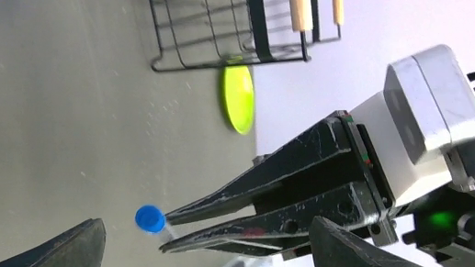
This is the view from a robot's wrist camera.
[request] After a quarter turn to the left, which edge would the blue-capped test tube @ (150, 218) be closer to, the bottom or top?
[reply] bottom
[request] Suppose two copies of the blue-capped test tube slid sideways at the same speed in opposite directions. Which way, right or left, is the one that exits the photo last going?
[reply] right
